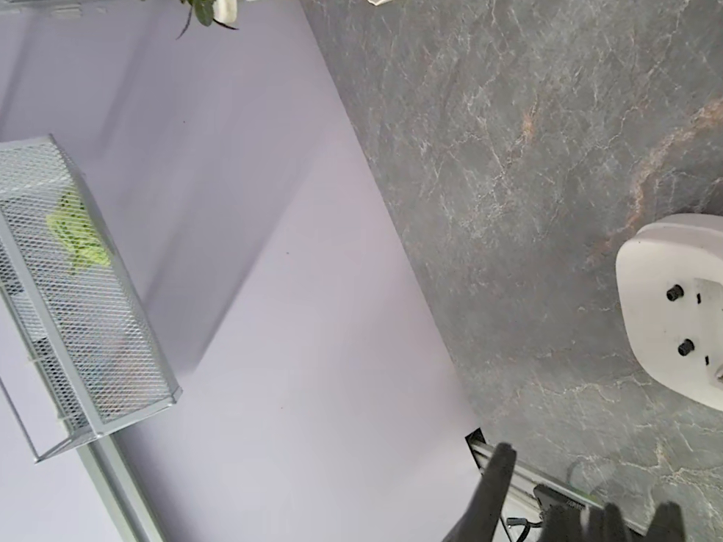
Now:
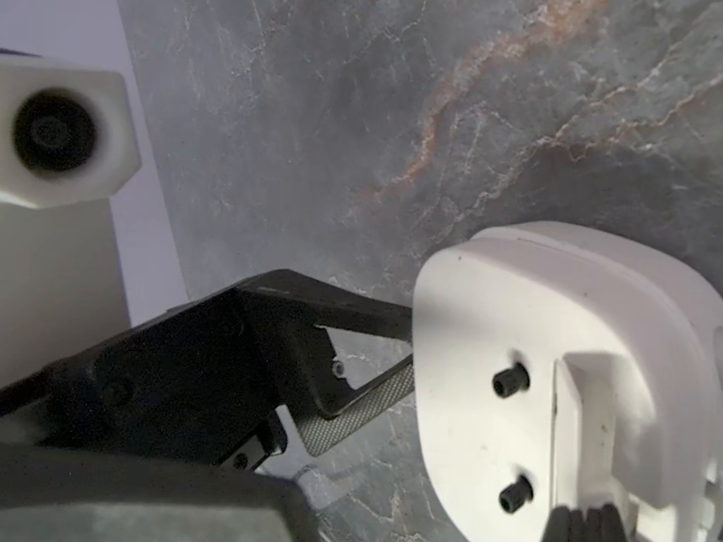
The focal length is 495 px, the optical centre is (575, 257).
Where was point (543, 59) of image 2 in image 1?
[708, 136]
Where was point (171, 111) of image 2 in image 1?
[427, 233]
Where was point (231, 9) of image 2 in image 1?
[474, 157]
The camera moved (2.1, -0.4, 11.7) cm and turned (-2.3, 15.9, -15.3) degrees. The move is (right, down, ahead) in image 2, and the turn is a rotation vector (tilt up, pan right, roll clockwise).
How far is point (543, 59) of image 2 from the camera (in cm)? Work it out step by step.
Same point in image 1: (708, 136)
Lens distortion: small, but non-square pixels can throw off triangulation
Depth by eye: about 14.5 cm
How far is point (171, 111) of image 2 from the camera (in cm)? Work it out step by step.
Same point in image 1: (427, 233)
Lens distortion: small, but non-square pixels can throw off triangulation
Depth by eye: about 42.4 cm
